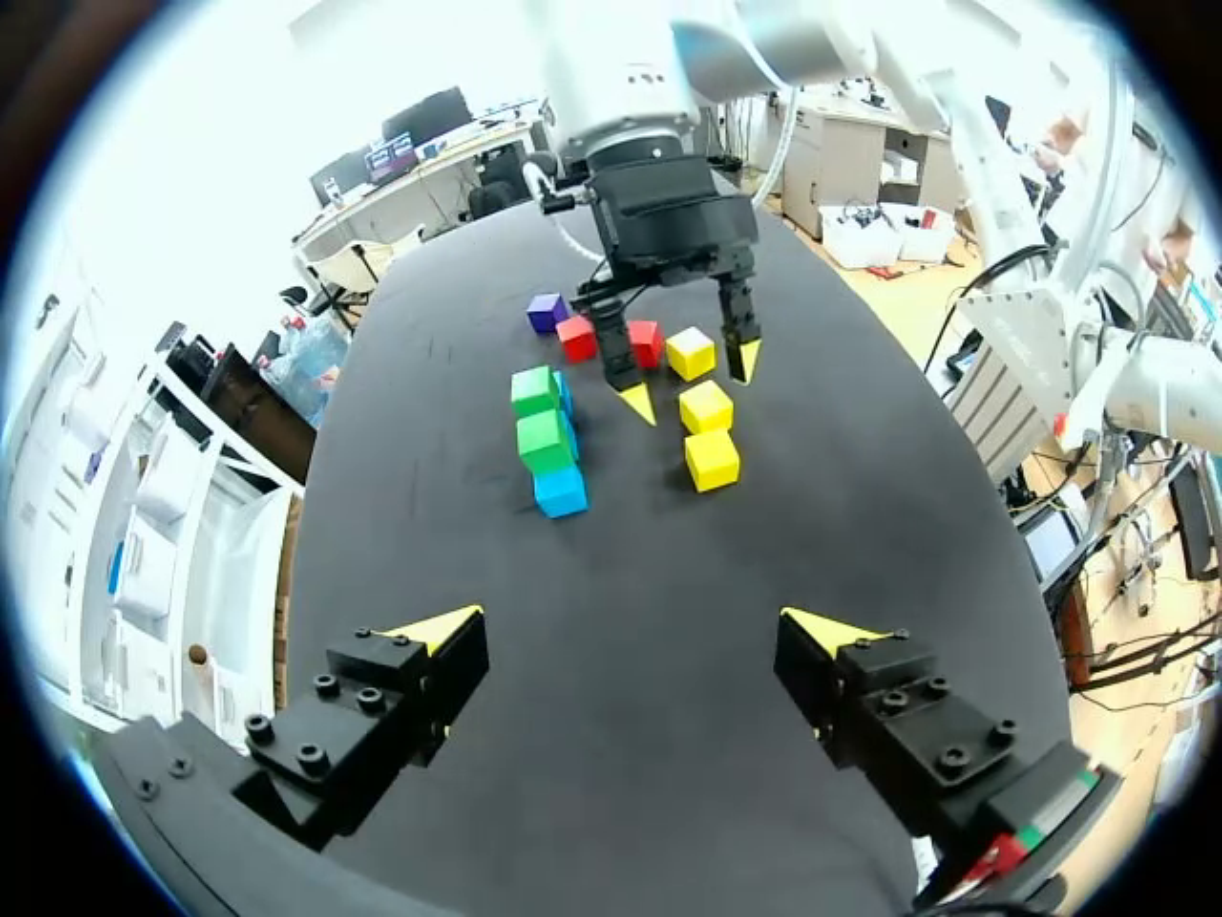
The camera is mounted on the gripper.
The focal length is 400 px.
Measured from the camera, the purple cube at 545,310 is 15.2 inches away.
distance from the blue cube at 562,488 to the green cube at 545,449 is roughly 1.2 inches
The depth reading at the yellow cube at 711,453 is 10.6 inches.
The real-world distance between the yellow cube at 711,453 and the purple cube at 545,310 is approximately 9.4 inches.
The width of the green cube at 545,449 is 1.3 inches.
